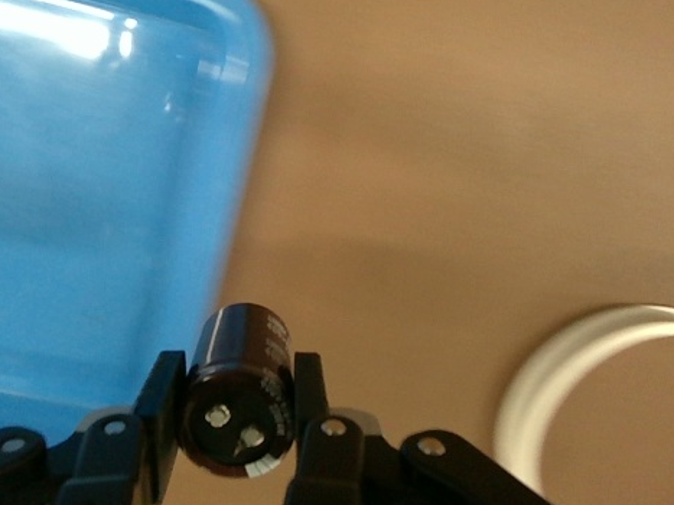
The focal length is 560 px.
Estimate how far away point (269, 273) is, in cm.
30.9
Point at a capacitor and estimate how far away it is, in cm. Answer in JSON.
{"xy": [237, 414], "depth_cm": 13.7}
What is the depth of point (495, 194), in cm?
31.0
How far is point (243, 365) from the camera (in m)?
0.138
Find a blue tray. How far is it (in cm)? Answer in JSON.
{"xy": [35, 97], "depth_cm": 27.6}
